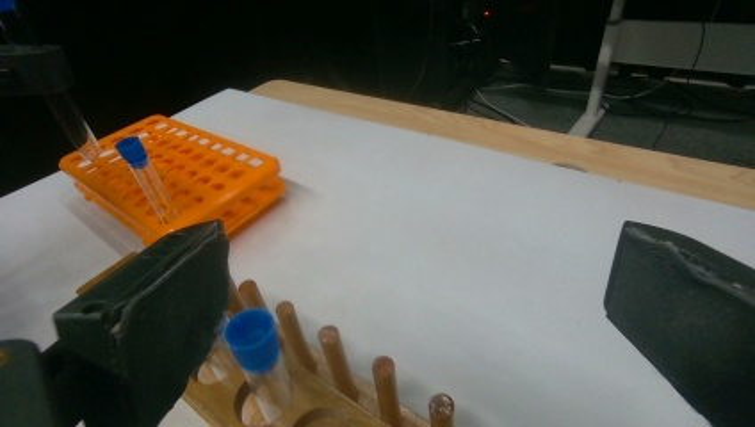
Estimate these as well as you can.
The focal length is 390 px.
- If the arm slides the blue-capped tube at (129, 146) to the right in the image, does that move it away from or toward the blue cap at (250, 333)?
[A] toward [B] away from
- A
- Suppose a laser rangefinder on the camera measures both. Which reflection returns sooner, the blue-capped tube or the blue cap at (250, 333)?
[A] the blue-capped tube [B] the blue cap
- B
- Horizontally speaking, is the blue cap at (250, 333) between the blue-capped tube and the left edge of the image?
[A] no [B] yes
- A
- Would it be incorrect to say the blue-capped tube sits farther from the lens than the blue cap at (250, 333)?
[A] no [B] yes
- A
